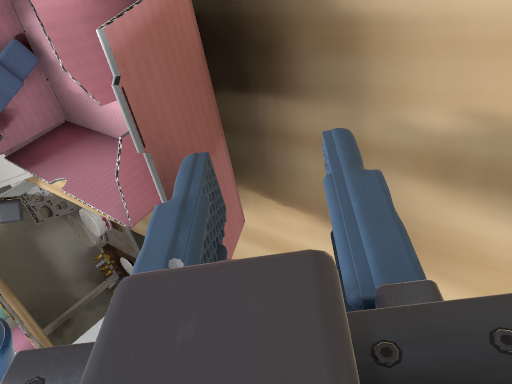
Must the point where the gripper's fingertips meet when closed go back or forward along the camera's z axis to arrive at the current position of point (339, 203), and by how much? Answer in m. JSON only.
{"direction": "back", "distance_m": 0.045}

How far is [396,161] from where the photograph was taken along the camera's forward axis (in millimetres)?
216

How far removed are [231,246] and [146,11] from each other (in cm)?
13.6

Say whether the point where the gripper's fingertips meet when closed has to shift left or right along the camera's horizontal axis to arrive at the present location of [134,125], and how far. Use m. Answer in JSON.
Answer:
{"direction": "left", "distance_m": 0.048}

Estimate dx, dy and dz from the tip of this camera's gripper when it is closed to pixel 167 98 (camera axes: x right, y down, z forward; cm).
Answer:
(-4.2, -3.1, 1.1)

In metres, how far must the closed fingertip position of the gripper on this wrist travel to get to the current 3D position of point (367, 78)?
0.080

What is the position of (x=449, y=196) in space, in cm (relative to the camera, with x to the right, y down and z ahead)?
(9.7, 0.2, 20.7)

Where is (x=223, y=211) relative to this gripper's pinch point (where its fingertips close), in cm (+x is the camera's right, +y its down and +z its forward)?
(-1.8, 1.5, 0.0)

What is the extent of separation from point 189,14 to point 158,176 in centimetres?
7.9

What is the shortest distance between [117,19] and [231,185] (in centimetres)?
12.4

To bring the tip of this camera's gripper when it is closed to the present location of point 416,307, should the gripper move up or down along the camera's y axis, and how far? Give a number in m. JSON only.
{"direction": "down", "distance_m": 0.027}

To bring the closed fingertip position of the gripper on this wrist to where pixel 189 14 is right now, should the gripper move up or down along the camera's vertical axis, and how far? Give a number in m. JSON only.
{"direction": "up", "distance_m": 0.074}

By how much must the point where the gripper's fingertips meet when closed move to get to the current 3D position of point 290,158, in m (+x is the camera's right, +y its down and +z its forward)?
(0.017, -0.014, 0.110)

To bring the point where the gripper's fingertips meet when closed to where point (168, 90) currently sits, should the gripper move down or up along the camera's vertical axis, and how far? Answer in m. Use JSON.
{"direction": "up", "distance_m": 0.034}

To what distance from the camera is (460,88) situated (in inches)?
6.89

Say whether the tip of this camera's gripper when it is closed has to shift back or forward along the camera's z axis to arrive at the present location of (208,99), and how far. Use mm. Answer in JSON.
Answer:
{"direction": "forward", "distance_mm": 53}

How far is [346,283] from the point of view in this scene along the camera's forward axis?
0.302ft

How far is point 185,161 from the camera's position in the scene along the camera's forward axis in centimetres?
14.9

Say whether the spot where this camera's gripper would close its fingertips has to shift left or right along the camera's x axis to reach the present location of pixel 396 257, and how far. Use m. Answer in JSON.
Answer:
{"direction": "right", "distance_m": 0.026}

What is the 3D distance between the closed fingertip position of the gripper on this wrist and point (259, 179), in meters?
0.145
